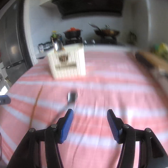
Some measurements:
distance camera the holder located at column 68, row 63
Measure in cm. roughly 31.3 centimetres
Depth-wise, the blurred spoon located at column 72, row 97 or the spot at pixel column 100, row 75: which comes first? the blurred spoon located at column 72, row 97
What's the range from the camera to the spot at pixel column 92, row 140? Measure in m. roughly 0.142 metres
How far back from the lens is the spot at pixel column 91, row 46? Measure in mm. roughly 673 millimetres
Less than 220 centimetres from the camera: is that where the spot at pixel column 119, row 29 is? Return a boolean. true
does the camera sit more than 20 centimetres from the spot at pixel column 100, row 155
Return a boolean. false
